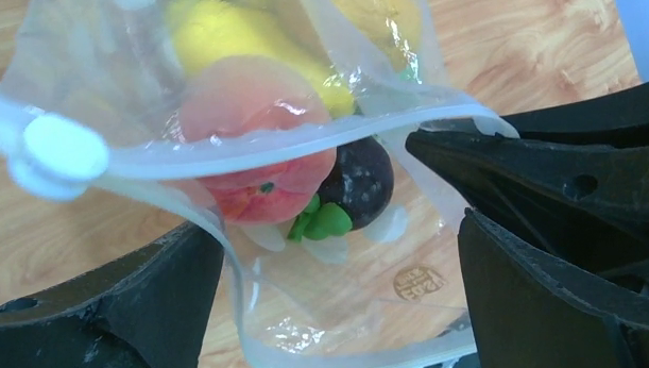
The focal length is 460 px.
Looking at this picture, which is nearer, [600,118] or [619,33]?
[600,118]

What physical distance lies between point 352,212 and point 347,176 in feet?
0.072

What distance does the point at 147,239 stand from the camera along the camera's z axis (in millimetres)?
256

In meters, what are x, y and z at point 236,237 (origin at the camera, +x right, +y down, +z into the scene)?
(-0.053, 0.032, 0.281)

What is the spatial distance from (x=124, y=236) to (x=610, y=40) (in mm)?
555

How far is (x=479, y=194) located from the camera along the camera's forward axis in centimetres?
16.8

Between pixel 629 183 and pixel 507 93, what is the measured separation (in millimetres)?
335

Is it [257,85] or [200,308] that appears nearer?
[200,308]

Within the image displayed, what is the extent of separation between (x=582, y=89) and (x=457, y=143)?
1.323ft

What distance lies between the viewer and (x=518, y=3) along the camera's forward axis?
437 millimetres

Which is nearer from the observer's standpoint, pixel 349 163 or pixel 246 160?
pixel 246 160

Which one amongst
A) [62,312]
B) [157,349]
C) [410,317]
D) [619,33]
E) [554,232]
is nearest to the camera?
[62,312]

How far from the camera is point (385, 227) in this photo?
0.334 metres

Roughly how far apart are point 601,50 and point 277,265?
0.459 m

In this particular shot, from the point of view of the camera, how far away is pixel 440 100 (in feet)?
0.497

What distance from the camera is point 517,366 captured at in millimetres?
99

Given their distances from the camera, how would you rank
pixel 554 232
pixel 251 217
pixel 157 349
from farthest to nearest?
pixel 251 217 > pixel 554 232 > pixel 157 349

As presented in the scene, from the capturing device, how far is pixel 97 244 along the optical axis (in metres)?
0.244

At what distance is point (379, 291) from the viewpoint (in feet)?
1.077

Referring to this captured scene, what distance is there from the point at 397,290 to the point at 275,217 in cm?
15.5

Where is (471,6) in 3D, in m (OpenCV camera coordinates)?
(0.132, -0.160, 0.402)

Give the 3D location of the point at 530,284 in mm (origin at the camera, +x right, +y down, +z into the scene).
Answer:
(42, 21, 93)

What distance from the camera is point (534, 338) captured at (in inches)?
3.57
